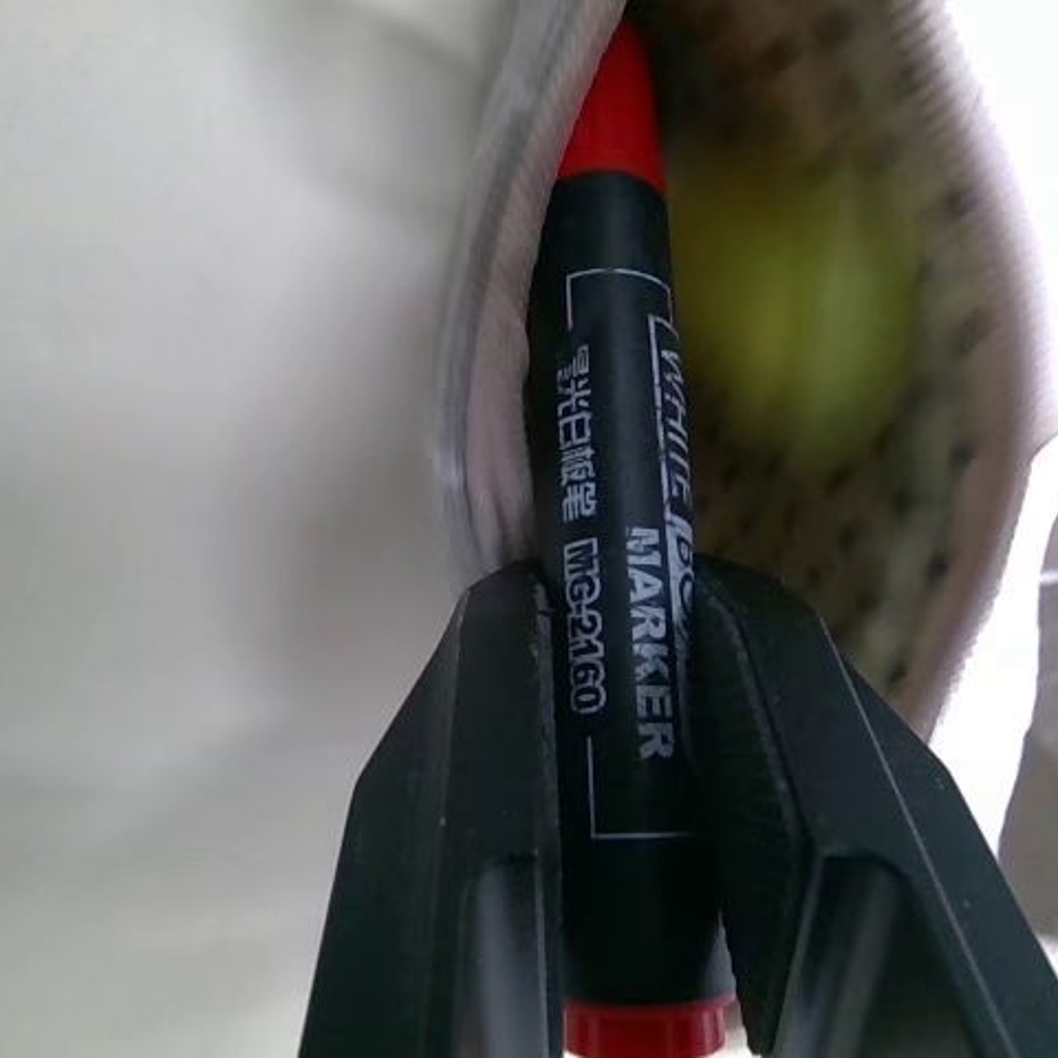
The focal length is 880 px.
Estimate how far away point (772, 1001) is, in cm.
6.3
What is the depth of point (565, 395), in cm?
9.2
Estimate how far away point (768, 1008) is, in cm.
6.4
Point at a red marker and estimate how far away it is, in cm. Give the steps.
Location: (611, 530)
Edges: (538, 550), (692, 540)
Apparent span = sqrt((692 - 538)**2 + (550 - 540)**2) = 154 px
Physical span ~ 1.6 cm
Depth = focal length * physical span / apparent span = 880 * 1.6 / 154 = 9.1 cm
